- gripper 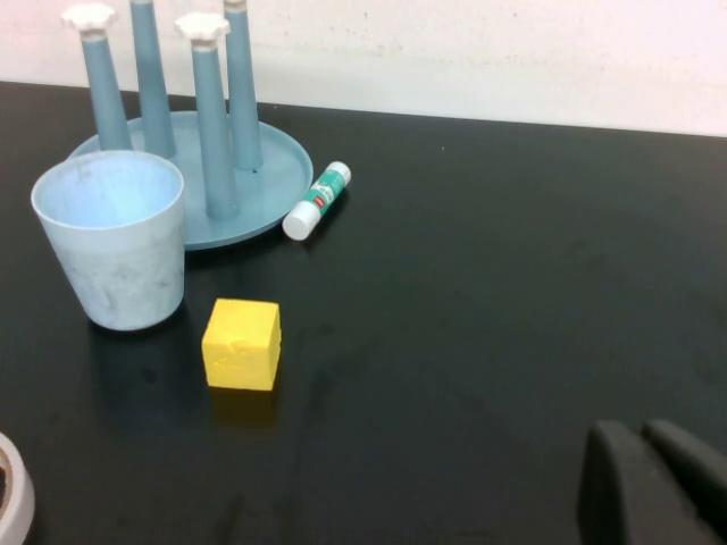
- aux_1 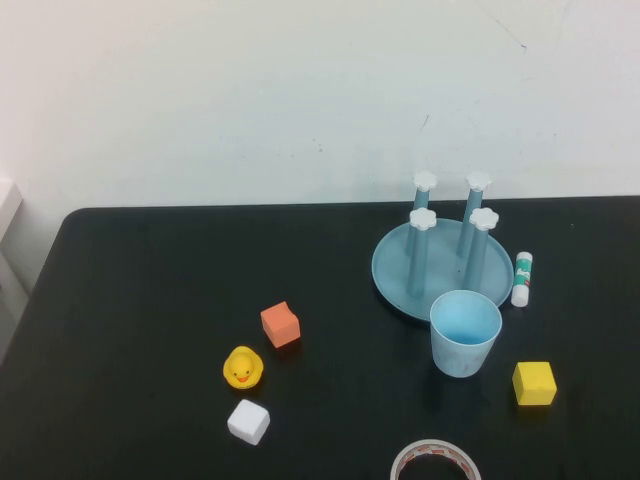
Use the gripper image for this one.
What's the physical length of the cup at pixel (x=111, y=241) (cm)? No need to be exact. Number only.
10
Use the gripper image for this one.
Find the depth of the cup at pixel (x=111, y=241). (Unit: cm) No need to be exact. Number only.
34
